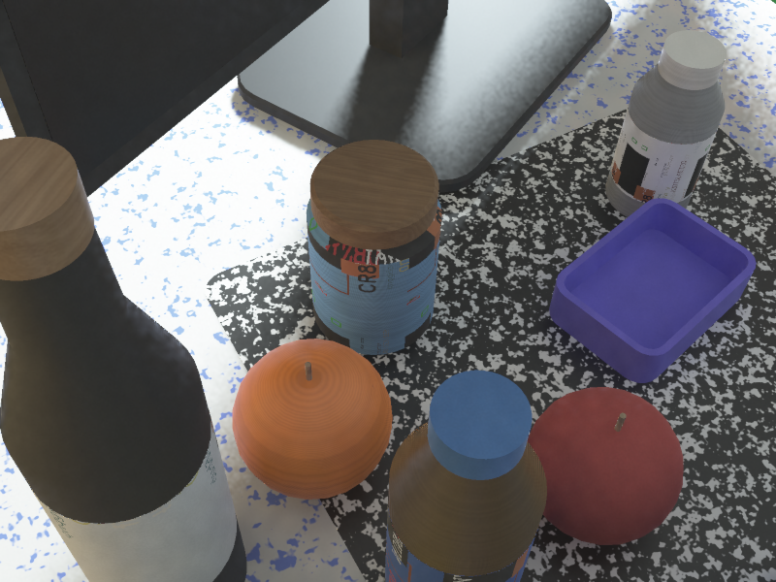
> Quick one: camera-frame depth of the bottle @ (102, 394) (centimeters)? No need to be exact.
25
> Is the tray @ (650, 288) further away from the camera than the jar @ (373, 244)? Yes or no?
yes
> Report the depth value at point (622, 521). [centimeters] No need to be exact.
37
